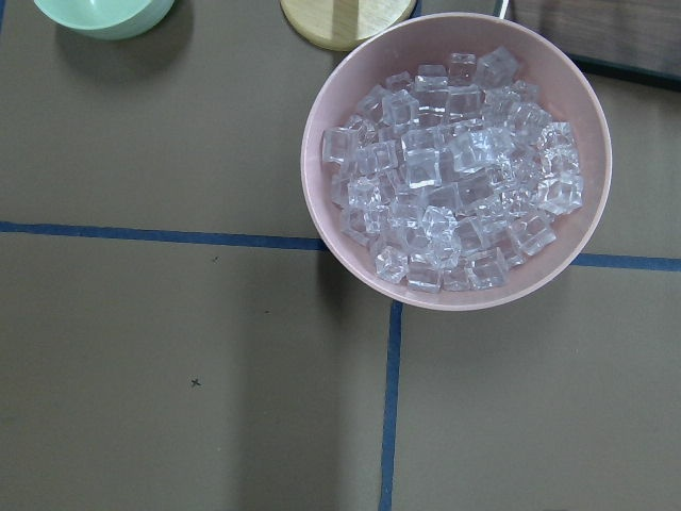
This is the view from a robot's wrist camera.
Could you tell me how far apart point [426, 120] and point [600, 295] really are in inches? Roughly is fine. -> 8 inches
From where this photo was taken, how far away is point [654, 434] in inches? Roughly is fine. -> 15 inches
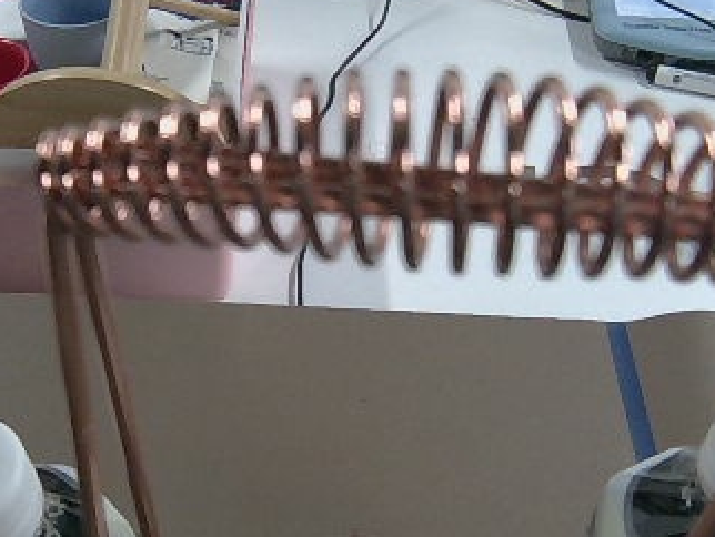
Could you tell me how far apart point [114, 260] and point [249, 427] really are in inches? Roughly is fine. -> 8 inches
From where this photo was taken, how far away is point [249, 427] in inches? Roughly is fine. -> 19 inches
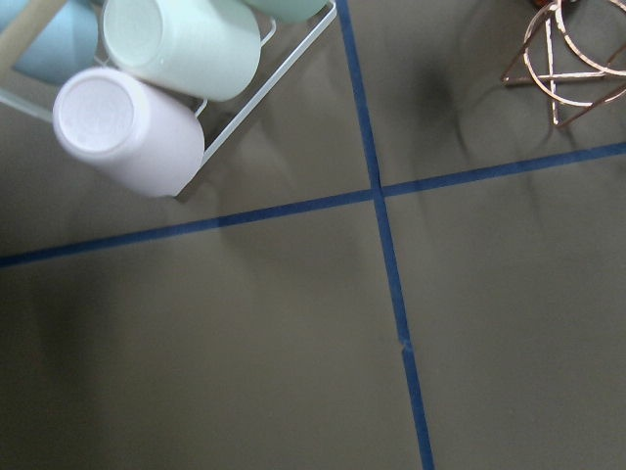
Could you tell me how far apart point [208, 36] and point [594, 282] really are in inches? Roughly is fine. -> 14 inches
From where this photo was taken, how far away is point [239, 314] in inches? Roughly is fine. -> 16 inches
